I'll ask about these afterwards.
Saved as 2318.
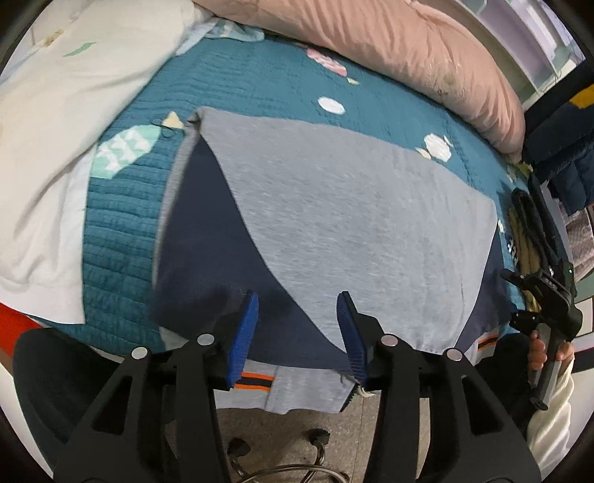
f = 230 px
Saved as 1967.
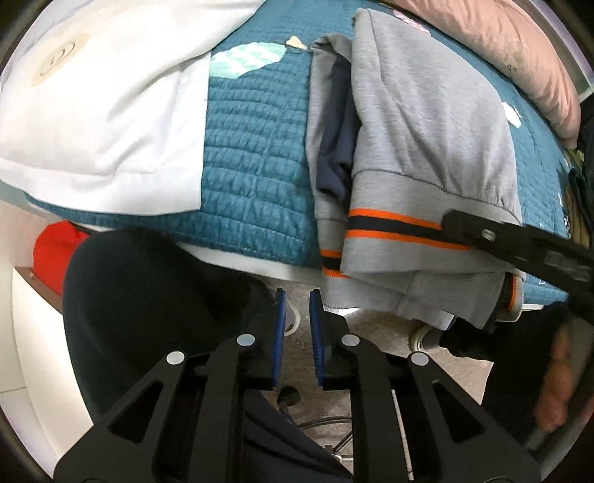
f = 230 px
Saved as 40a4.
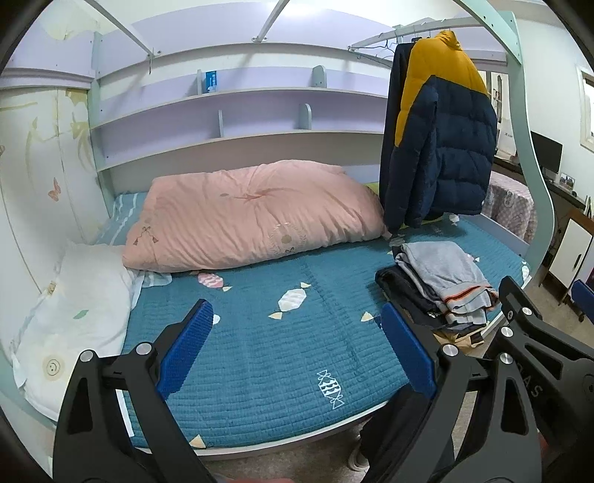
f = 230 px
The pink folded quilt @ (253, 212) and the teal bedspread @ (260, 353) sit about 50 centimetres from each other.
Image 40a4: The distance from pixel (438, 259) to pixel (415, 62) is 70 centimetres.
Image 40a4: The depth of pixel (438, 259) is 62 centimetres.
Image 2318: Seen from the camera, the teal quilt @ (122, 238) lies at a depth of 15 centimetres.
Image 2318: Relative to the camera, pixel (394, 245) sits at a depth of 20 centimetres.
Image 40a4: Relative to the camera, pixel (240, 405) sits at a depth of 41 centimetres.
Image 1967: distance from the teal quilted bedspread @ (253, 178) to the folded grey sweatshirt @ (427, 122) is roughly 16 centimetres
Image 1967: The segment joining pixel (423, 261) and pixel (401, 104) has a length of 13 centimetres.
